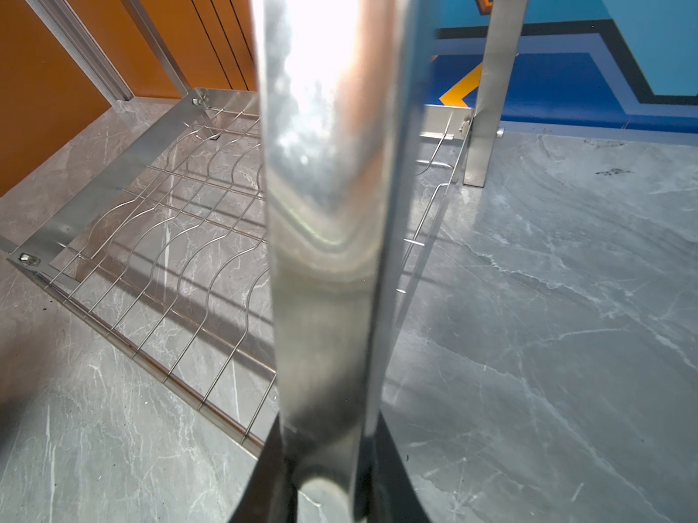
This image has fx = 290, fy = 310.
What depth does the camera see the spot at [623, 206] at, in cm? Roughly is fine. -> It's about 27cm away.
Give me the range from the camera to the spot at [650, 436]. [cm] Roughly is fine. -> I'd estimate 18cm.
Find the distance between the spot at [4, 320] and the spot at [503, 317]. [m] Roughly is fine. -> Estimated: 0.53m.
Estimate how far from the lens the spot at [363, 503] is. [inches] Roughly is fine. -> 3in or so.
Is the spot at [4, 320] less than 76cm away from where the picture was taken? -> yep
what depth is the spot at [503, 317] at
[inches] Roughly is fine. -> 9in or so.
